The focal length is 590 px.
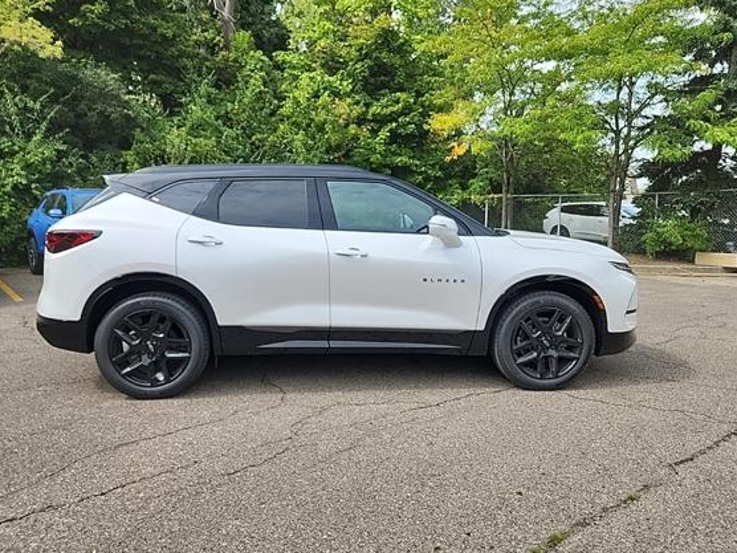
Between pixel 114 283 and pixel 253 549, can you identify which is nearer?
pixel 253 549

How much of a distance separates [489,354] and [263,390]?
177 cm

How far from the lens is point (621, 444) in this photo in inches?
135

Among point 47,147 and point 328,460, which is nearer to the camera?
point 328,460

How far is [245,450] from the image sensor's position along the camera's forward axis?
3287 millimetres

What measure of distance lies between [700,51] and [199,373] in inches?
626

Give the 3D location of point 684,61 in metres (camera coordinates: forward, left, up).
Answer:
(12.37, -6.47, 4.40)

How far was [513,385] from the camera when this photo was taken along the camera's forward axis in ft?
14.8

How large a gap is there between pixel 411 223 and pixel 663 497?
7.94ft

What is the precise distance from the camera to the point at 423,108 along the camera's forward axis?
18153 mm

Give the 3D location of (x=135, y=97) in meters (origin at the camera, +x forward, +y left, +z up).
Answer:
(15.71, 6.22, 4.78)

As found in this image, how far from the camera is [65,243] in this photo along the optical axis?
13.2 ft

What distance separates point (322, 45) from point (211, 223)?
15214mm

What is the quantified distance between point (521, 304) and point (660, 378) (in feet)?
4.67

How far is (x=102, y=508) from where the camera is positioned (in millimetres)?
2635

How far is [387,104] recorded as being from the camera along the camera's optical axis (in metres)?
17.6

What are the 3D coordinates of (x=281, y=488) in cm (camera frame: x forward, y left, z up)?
(285, 42, -103)

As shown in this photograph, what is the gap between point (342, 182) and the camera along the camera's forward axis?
14.6ft

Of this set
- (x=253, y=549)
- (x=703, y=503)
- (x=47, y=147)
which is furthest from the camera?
(x=47, y=147)

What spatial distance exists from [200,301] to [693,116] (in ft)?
43.2

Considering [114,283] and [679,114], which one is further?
[679,114]

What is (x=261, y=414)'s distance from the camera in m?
3.85

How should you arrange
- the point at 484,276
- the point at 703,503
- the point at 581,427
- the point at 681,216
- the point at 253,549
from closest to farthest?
the point at 253,549, the point at 703,503, the point at 581,427, the point at 484,276, the point at 681,216
